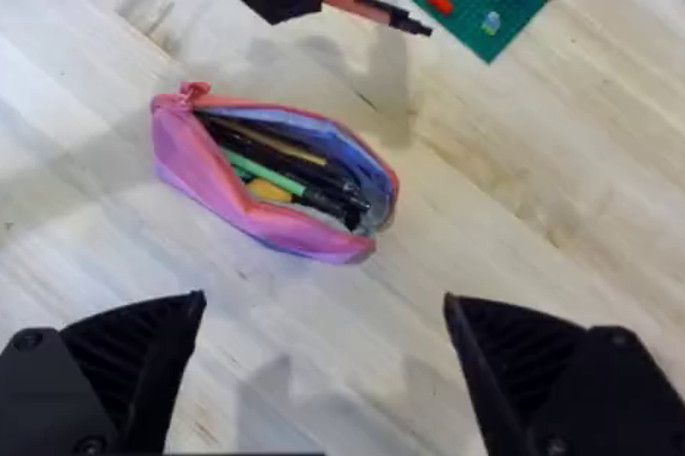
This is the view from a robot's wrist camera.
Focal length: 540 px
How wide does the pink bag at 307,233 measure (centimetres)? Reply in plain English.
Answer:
The estimated width of the pink bag at 307,233 is 10.5 cm.
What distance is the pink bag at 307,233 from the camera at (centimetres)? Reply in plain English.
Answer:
The camera is separated from the pink bag at 307,233 by 42.3 cm.
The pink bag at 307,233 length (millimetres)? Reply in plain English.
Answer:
The overall length of the pink bag at 307,233 works out to 216 mm.
